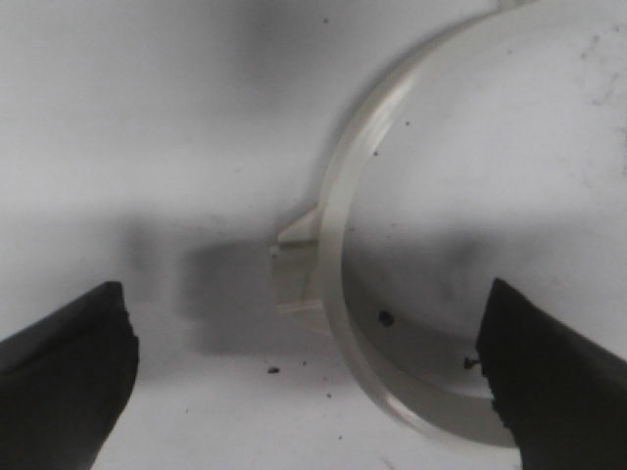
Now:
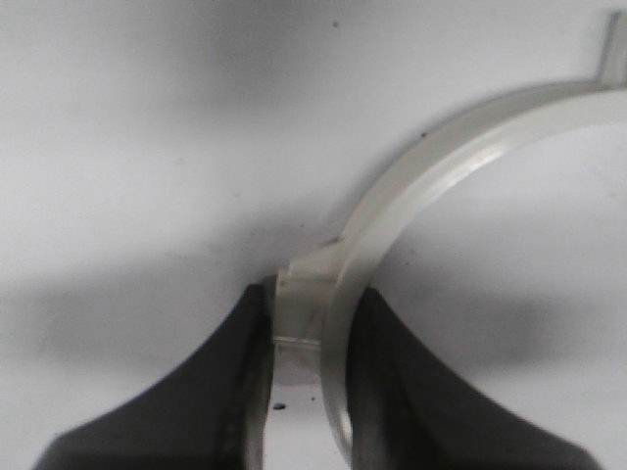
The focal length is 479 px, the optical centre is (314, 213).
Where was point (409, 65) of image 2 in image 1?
[390, 55]
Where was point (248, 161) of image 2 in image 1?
[247, 140]
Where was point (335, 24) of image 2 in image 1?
[326, 21]
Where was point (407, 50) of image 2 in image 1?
[389, 42]
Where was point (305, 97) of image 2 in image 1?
[298, 83]
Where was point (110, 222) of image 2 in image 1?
[122, 195]
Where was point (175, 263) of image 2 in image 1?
[181, 234]
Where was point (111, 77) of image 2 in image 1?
[127, 64]
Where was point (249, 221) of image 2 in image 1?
[248, 195]
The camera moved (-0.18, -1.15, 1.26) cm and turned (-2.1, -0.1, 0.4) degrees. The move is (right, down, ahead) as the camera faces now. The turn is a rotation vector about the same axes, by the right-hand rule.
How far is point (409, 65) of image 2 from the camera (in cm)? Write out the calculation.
Same point in image 1: (390, 55)
Lens distortion: small
With the camera's turn undone = (390, 55) rotated by (2.1, 0.1, -0.4) degrees = (391, 35)
Parallax in y = 35 - 65 = -30 px
Pixels from centre = 35 - 213 = -178 px
Depth = (focal length * move down - pixels from centre * move ahead) / parallax = (479 * (-1.15) - (-178) * 1.26) / (-30) = (-550.85 - (-224.28)) / (-30) = -326.57 / (-30) = 10.9 cm
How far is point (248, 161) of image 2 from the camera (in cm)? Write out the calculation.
Same point in image 1: (247, 140)
Lens distortion: small
With the camera's turn undone = (247, 140) rotated by (2.1, 0.1, -0.4) degrees = (247, 122)
Parallax in y = 122 - 161 = -39 px
Pixels from centre = 122 - 213 = -91 px
Depth = (focal length * move down - pixels from centre * move ahead) / parallax = (479 * (-1.15) - (-91) * 1.26) / (-39) = (-550.85 - (-114.66)) / (-39) = -436.19 / (-39) = 11.2 cm
